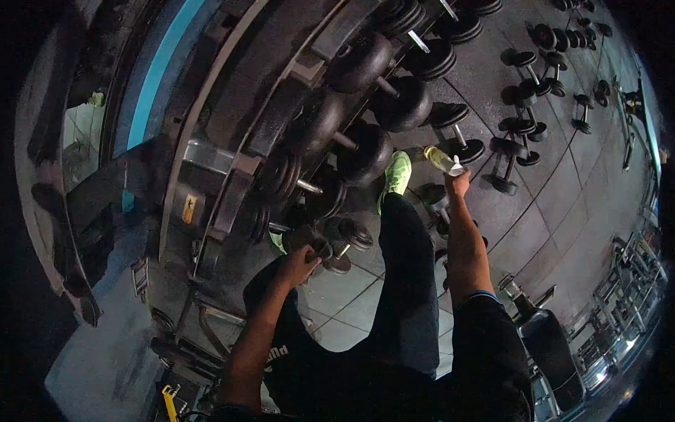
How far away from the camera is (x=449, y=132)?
0.850 m

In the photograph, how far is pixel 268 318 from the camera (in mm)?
398

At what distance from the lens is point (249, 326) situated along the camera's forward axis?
37.8cm

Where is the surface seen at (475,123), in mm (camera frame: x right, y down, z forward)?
(643, -408, 828)

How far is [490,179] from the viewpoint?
940 mm

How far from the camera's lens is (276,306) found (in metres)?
0.438

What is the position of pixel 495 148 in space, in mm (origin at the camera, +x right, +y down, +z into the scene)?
(787, -314, 867)

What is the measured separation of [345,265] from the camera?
1.037 m

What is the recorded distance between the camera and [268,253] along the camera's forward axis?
1.105 metres

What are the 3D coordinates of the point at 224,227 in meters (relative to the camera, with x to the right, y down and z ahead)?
(-0.243, 0.034, 0.435)

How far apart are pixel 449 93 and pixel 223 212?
95.7 centimetres

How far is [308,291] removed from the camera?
1.305m

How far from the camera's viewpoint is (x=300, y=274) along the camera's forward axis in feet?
1.774
